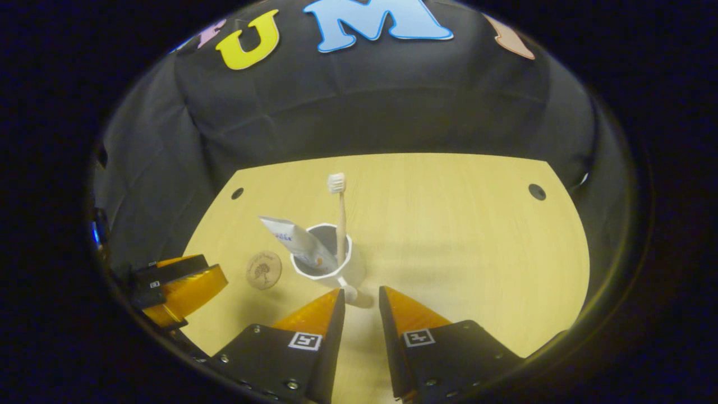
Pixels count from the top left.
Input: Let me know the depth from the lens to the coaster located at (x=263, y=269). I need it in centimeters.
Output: Close to 28 cm.
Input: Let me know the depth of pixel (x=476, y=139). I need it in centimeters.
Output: Close to 36 cm.
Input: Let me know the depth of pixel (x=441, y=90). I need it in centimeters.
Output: Close to 29 cm.
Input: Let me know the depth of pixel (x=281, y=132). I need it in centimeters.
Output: Close to 52 cm.
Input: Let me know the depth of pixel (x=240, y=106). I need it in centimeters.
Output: Close to 45 cm.
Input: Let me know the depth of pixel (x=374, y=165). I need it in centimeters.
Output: Close to 42 cm.
